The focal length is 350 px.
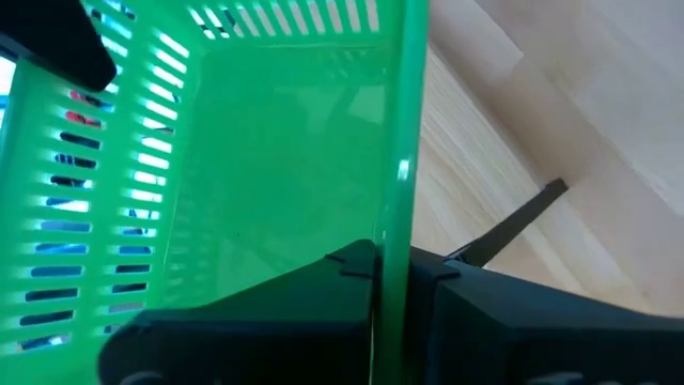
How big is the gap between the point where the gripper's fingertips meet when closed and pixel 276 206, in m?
0.073

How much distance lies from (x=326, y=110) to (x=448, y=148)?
206 millimetres

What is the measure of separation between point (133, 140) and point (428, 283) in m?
0.152

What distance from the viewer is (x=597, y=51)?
0.253 m

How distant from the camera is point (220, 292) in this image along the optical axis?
0.165m

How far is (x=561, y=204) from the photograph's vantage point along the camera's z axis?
0.948ft

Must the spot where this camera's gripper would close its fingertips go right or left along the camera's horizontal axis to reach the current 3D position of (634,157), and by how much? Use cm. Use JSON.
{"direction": "right", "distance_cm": 19.8}

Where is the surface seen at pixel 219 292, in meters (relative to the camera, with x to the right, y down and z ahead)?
(-0.060, 0.046, 0.165)

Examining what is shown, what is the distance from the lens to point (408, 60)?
3.15 inches

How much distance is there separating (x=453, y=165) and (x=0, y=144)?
319 mm

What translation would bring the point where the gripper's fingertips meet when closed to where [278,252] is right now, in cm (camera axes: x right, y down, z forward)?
(-4.2, 0.8, 5.4)

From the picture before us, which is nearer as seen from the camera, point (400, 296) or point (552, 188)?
point (400, 296)

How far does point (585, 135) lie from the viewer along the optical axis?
0.268 metres

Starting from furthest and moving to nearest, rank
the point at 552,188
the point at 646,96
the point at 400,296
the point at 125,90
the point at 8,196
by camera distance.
the point at 552,188 > the point at 646,96 > the point at 125,90 > the point at 8,196 > the point at 400,296

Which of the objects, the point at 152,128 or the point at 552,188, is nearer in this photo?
the point at 152,128

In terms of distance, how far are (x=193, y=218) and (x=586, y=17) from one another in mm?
304

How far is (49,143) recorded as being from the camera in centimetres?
13.1

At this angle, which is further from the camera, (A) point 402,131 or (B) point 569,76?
(B) point 569,76

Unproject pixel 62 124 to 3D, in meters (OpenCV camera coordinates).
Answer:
(-0.110, -0.028, 0.133)

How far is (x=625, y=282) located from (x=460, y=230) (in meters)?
0.132

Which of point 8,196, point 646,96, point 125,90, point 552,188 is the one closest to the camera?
point 8,196

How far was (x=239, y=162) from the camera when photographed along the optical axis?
0.567ft

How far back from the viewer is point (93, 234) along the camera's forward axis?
0.483ft

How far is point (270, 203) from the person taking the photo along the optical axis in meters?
0.167

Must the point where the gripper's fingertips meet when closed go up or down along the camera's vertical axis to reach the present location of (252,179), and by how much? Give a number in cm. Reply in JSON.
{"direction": "up", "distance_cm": 2.7}

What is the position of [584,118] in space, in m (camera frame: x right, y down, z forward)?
(0.186, -0.061, 0.266)

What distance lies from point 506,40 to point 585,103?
3.44 inches
